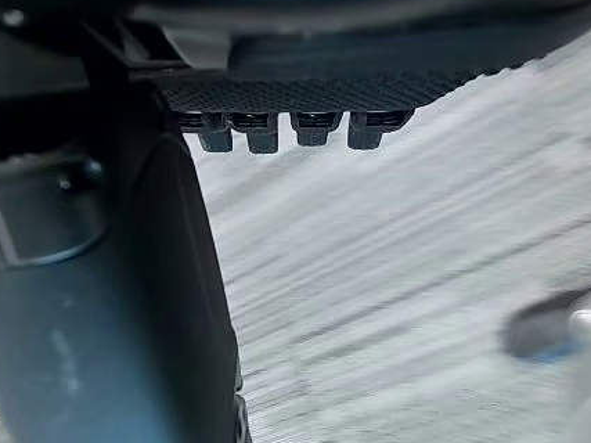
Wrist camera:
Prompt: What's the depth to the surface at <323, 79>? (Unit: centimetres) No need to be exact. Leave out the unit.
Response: 6

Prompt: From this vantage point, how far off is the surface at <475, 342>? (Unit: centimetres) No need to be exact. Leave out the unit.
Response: 53

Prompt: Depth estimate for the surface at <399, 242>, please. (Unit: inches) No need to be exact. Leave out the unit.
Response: 23

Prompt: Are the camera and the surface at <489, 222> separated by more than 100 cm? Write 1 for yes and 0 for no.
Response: 0

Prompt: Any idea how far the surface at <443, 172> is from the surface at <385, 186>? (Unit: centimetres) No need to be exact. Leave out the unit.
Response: 8

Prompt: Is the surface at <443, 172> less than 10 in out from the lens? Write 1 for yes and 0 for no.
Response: 0

